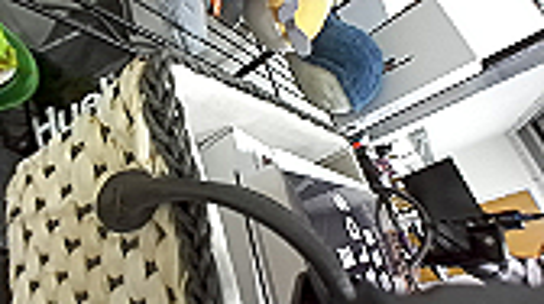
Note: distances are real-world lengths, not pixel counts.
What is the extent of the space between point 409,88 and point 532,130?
158.41 inches

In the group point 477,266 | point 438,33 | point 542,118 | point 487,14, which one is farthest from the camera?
point 542,118

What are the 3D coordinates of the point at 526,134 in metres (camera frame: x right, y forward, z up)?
(3.025, 3.383, 0.304)

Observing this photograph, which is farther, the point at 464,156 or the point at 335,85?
the point at 464,156

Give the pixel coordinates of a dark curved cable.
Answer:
[205,192]

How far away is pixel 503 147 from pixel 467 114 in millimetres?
1695

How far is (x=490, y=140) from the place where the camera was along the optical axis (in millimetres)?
3511

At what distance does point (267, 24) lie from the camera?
0.387 metres

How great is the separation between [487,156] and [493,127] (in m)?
0.552

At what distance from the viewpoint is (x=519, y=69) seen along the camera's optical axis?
1693mm

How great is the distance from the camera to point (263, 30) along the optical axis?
39.5 cm

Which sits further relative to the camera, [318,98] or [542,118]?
[542,118]

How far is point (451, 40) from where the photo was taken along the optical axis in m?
0.488

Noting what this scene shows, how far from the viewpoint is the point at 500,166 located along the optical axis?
341.8 centimetres

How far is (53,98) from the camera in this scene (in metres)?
0.508

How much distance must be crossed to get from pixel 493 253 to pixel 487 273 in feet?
0.130

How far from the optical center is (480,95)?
6.470 feet

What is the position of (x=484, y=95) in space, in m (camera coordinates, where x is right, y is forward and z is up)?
(1.473, 1.970, 0.442)
